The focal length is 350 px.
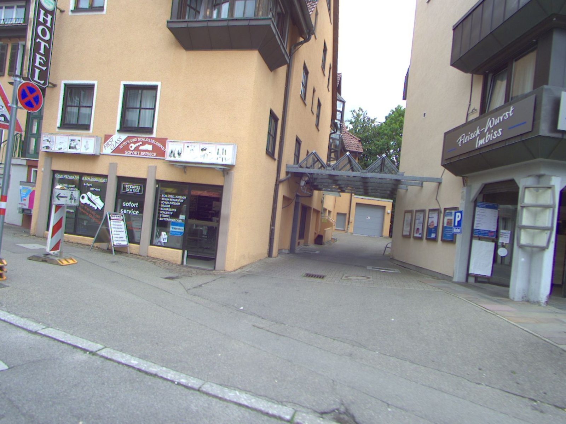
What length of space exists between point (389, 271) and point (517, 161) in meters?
5.17

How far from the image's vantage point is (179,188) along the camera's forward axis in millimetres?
13593

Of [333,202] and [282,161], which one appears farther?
[333,202]

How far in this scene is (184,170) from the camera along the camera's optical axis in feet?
29.9

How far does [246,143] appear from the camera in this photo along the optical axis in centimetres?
882

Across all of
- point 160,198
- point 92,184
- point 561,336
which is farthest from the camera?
point 92,184

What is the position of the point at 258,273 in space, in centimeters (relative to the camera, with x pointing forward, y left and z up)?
(879, 61, -149)

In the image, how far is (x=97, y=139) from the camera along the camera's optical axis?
31.7ft

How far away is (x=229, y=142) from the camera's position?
8888 mm

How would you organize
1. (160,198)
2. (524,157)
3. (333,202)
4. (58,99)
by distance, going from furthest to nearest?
(333,202) > (58,99) > (160,198) > (524,157)

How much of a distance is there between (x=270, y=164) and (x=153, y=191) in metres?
3.55

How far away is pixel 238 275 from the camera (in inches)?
324

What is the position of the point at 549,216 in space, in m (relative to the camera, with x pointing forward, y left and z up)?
(6.77, -5.13, -0.09)

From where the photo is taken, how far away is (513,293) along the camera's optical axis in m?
7.06

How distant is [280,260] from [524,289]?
20.8 feet

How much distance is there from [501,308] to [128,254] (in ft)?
28.2

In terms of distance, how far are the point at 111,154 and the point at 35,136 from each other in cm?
424

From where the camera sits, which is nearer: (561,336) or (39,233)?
(561,336)

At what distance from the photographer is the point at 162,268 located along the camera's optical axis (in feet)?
26.3

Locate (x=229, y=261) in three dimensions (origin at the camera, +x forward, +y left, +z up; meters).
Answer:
(8.76, 1.34, -1.21)

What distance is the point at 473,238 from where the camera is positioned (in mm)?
9040

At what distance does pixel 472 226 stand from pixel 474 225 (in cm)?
8
